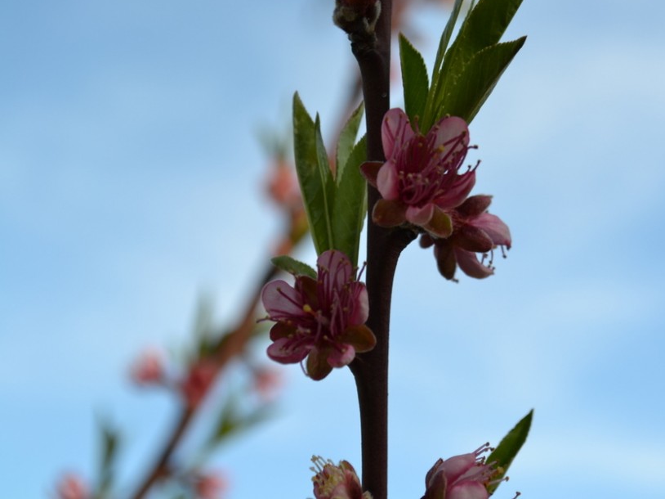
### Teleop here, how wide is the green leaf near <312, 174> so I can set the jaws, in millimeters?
7

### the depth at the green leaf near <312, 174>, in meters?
0.256

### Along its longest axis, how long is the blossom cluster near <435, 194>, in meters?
0.037

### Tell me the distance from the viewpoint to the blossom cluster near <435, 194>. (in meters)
0.242

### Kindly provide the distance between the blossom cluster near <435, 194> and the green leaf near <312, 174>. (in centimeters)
3.0

